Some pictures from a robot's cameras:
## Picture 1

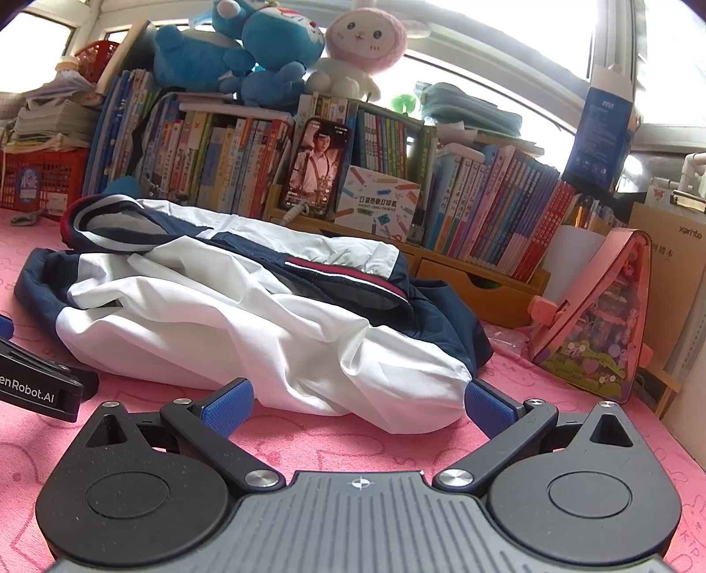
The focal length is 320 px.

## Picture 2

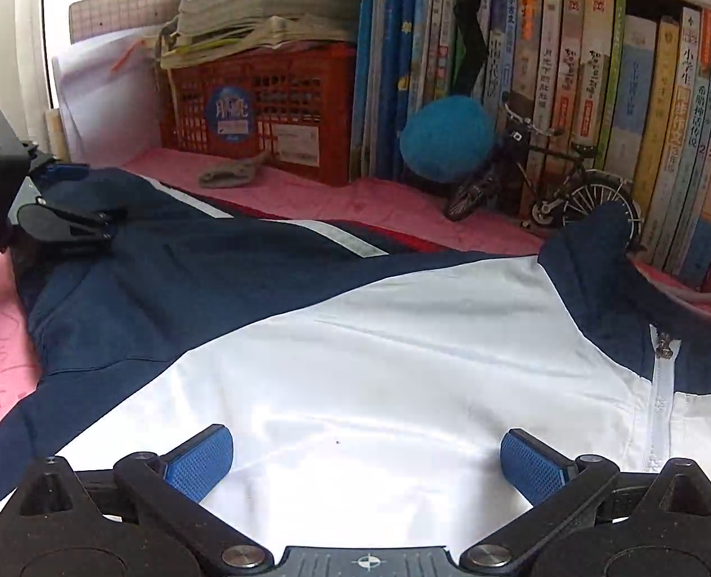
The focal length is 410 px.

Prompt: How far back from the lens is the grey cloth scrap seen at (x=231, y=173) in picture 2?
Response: 40.7 cm.

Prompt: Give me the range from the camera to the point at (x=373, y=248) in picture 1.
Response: 33.9 cm.

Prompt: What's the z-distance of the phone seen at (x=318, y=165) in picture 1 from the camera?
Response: 49.3 cm.

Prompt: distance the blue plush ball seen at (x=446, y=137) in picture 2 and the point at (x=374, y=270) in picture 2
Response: 14.7 cm.

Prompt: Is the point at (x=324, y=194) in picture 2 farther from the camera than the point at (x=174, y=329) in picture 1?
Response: Yes.

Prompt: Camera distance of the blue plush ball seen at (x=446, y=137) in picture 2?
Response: 30.1 cm.

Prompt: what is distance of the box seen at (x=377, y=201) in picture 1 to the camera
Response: 48.0 cm.

